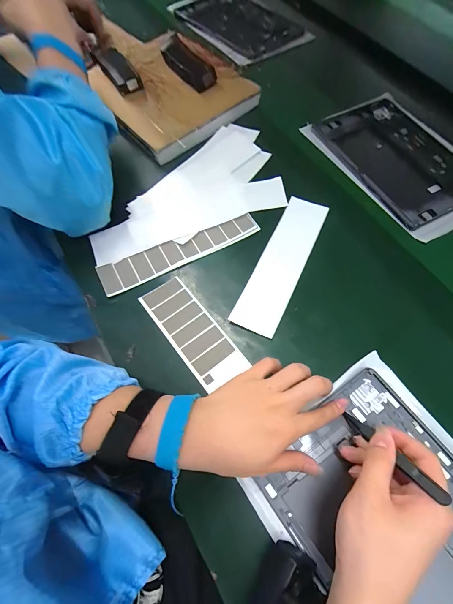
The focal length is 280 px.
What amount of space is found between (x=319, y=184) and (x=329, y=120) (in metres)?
0.170

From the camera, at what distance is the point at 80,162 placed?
13.68 inches

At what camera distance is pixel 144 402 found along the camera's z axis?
23.4 cm

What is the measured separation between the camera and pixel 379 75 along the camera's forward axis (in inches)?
26.91

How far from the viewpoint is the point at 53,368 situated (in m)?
0.252

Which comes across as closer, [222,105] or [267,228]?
[267,228]

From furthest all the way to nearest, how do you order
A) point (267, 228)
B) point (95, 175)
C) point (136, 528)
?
1. point (267, 228)
2. point (95, 175)
3. point (136, 528)

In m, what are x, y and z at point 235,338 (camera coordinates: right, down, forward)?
(0.012, 0.046, 0.325)

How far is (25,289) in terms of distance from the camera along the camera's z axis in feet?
1.899

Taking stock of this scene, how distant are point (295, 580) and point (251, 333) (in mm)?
225

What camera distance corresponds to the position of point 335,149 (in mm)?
447

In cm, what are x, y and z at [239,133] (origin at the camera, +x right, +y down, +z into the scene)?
(2.6, -27.2, 48.6)

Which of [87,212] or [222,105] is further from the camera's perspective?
[222,105]

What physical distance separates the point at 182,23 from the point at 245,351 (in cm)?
79.5

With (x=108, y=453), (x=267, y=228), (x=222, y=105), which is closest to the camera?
(x=108, y=453)

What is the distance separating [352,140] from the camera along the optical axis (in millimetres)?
466

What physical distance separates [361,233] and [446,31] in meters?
0.756

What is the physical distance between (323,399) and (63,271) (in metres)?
0.529

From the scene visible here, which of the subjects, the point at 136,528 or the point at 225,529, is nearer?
the point at 225,529

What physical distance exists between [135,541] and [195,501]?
91 mm

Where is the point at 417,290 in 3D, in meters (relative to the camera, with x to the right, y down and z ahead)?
(0.238, -0.012, 0.325)

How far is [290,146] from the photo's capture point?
45.4 centimetres

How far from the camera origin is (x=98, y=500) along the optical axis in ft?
0.911
